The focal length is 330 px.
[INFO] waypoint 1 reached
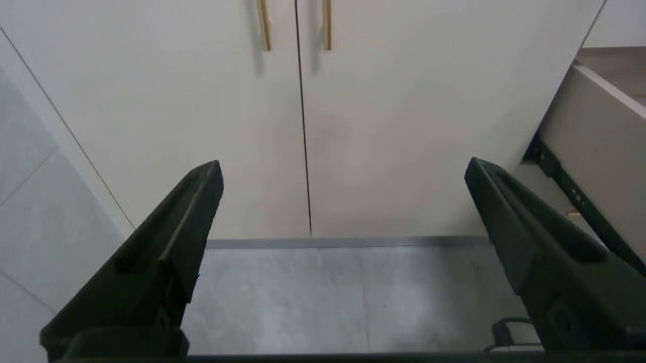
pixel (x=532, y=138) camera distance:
586mm.
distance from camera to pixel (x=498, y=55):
467mm.
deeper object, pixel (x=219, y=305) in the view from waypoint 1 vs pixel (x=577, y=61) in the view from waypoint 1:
Pixel (x=219, y=305) in the view from waypoint 1.
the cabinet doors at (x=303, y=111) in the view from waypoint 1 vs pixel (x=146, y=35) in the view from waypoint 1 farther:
The cabinet doors at (x=303, y=111) in the view from waypoint 1.
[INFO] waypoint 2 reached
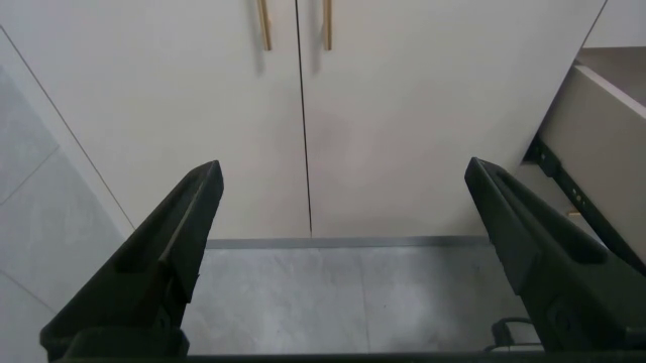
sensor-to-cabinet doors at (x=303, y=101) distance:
510mm.
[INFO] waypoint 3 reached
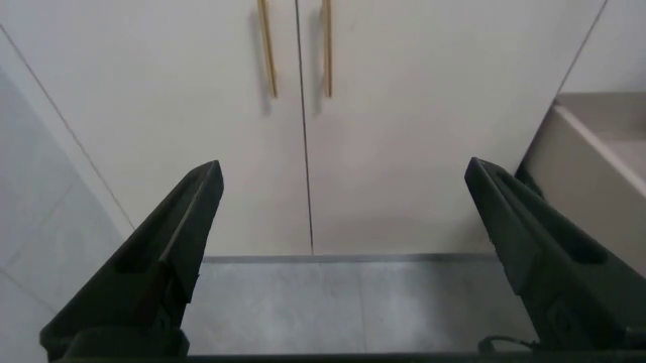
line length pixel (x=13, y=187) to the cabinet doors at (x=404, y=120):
586mm.
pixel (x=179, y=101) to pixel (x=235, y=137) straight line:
101mm.
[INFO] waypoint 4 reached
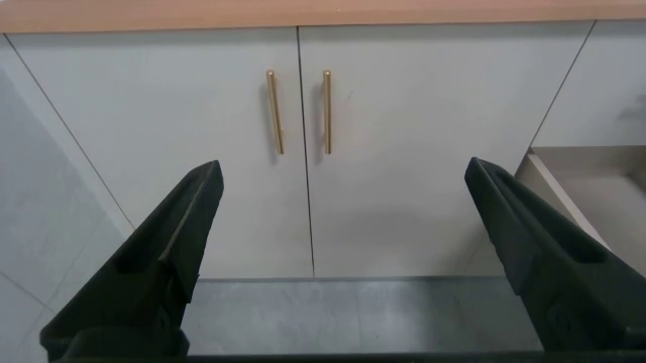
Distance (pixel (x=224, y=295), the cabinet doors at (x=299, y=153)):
581mm.
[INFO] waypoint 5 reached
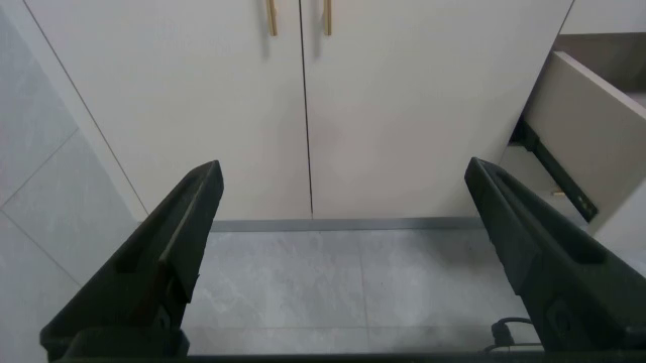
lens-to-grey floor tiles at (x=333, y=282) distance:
791mm.
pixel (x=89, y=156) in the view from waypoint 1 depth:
560mm.
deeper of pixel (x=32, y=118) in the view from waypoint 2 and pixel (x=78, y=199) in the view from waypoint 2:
Pixel (x=78, y=199) in the view from waypoint 2.
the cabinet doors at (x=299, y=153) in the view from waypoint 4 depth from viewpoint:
575mm.
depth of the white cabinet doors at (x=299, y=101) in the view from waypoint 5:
576mm.
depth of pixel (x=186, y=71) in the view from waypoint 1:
466mm.
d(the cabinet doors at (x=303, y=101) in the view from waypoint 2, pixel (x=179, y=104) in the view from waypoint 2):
191mm.
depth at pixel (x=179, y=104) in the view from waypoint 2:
502mm.
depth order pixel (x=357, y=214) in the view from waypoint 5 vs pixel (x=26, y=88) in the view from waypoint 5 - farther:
Pixel (x=357, y=214) in the view from waypoint 5.
